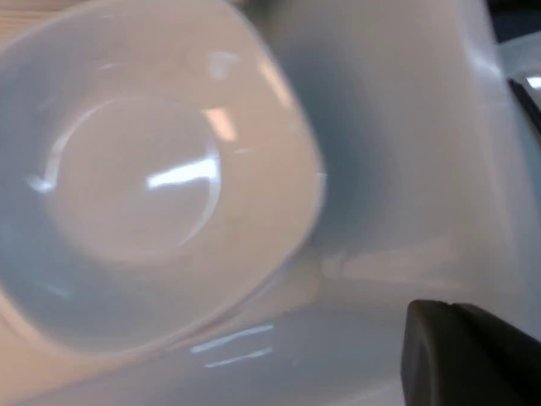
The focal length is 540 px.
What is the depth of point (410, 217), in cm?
25.9
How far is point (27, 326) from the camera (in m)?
0.163
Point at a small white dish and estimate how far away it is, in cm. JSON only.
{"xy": [134, 174], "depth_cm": 20.1}
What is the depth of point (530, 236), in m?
0.220
